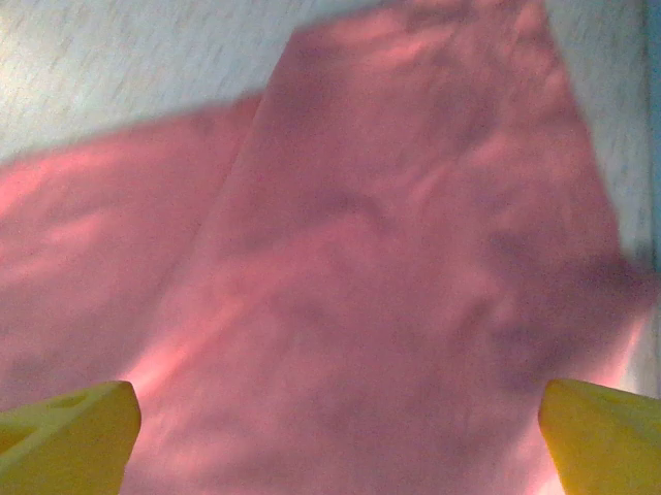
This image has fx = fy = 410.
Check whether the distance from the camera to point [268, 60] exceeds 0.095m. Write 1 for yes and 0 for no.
1
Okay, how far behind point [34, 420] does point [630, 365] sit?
Approximately 0.121m.
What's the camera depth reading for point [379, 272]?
Approximately 0.209m.
